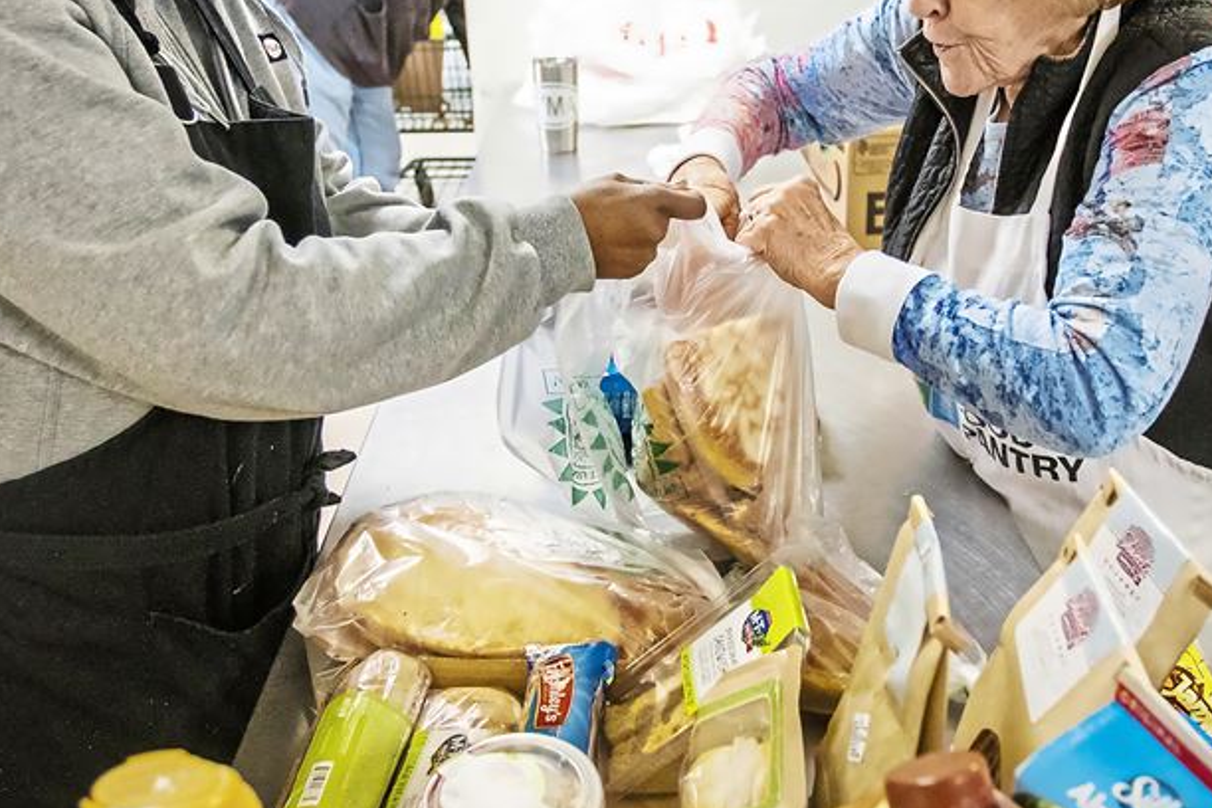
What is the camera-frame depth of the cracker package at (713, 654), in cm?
84.1
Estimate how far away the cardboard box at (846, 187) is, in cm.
314.8
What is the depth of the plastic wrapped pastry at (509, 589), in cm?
105.0
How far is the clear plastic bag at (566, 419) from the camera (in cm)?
127.0
